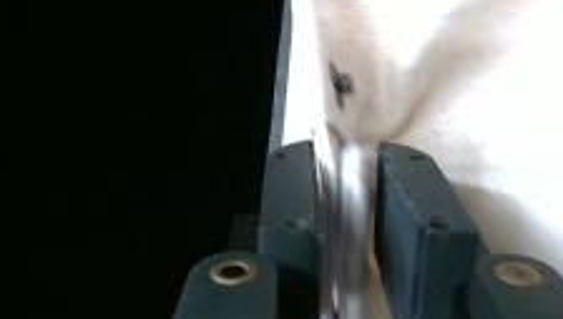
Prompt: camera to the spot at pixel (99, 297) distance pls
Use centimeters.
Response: It's 105.5 centimeters away.

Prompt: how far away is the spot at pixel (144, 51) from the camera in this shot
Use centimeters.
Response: Looks like 93.8 centimeters.

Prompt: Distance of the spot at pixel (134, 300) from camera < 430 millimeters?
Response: No.

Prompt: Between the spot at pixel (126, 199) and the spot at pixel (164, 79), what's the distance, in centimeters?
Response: Looks like 23.9 centimeters.

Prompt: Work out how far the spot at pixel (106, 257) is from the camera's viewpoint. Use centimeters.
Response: Estimated at 104.0 centimeters.

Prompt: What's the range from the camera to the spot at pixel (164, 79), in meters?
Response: The depth is 0.956 meters.

